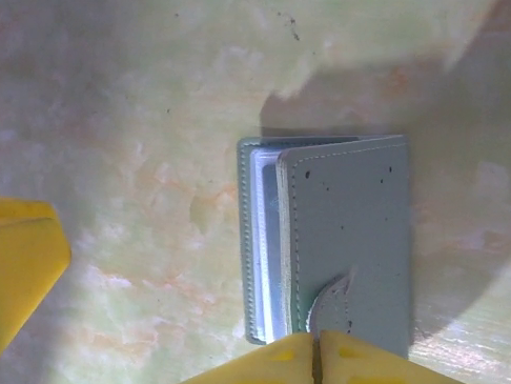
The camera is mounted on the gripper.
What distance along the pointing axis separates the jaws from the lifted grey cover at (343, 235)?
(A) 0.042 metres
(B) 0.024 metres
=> A
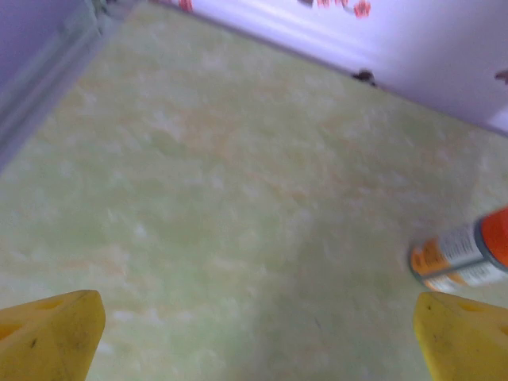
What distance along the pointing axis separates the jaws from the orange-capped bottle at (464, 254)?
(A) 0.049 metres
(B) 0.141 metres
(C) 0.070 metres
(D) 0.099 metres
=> B
